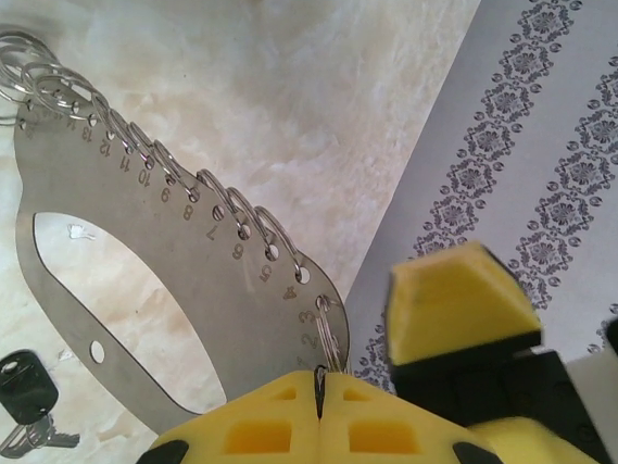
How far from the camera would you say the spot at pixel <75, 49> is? The spot at pixel <75, 49> sits about 16.8 cm away.
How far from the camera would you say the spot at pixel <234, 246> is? The spot at pixel <234, 246> sits about 11.1 cm away.
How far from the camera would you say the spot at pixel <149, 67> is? The spot at pixel <149, 67> sits about 19.8 cm away.
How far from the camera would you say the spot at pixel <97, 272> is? The spot at pixel <97, 272> sits about 22.1 cm away.
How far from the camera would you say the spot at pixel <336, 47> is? The spot at pixel <336, 47> sits about 31.9 cm away.
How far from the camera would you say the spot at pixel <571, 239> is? The spot at pixel <571, 239> sits about 56.7 cm away.
